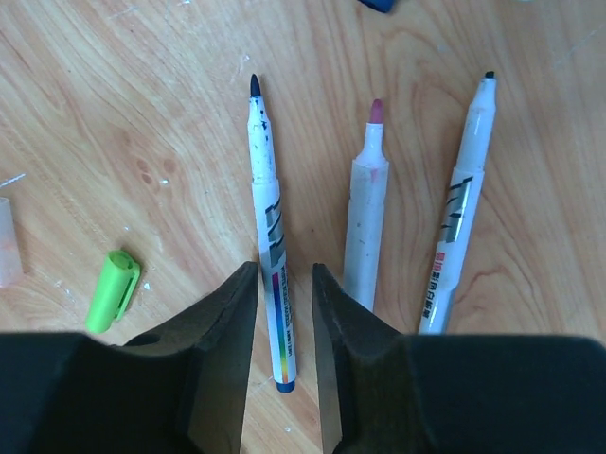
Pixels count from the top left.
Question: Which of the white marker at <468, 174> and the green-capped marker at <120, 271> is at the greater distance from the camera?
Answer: the green-capped marker

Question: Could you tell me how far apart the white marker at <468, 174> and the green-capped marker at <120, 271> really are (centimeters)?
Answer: approximately 13.7 centimetres

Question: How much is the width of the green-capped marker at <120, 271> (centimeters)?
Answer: approximately 1.4 centimetres

